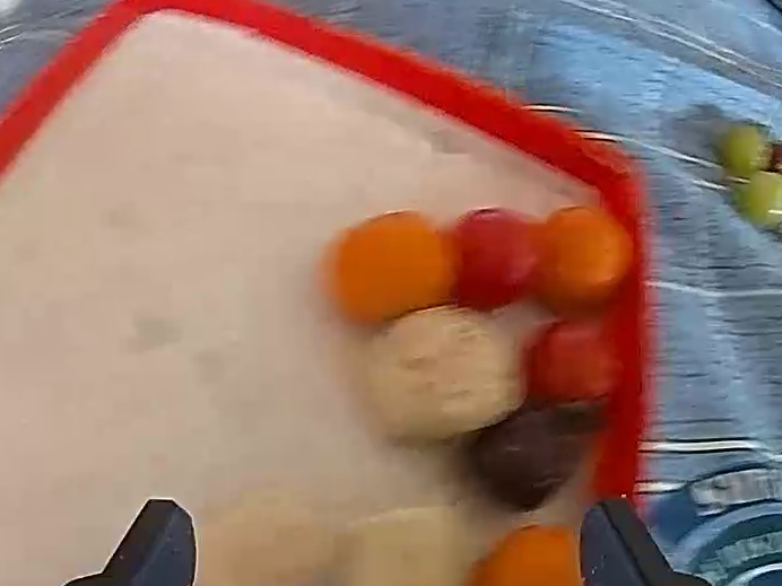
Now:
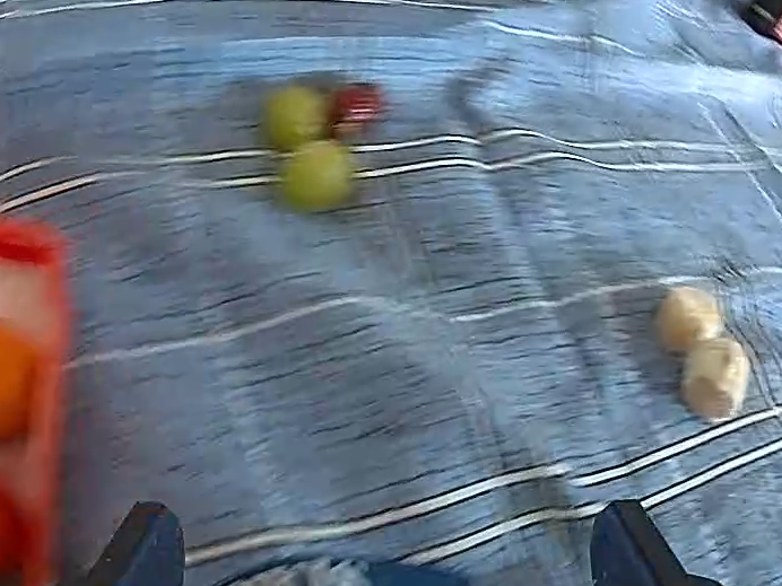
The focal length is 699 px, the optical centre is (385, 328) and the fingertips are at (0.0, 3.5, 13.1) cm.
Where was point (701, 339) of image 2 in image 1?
out of view
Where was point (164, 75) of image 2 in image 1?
[651, 79]
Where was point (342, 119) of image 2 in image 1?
[776, 164]
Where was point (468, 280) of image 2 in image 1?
out of view
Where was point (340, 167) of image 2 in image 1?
[781, 199]
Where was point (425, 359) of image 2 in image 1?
out of view
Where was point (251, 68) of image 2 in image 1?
[714, 99]
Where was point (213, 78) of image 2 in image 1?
[687, 96]
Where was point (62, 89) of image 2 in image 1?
[576, 57]
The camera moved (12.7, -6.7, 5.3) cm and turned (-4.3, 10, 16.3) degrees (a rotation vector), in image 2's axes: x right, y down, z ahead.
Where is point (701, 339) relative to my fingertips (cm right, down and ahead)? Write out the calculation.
Match in image 1: out of view, so can't triangulate
Estimated depth ≈ 25.5 cm
Right of the camera ≈ 12.4 cm
Down from the camera ≈ 0.4 cm
From the fingertips = (right, down, depth) - fingertips = (12.4, 0.4, 25.5) - (0.0, 3.5, 13.1) = (12.4, -3.1, 12.4) cm
Between the fingers? no
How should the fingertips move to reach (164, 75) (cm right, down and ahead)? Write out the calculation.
Match in image 1: (651, 79)
Lens distortion: too large to triangulate
Estimated depth ≈ 26.0 cm
Right of the camera ≈ -9.0 cm
Down from the camera ≈ -10.3 cm
From the fingertips = (right, down, depth) - fingertips = (-9.0, -10.3, 26.0) - (0.0, 3.5, 13.1) = (-9.0, -13.8, 12.9) cm
Between the fingers? no
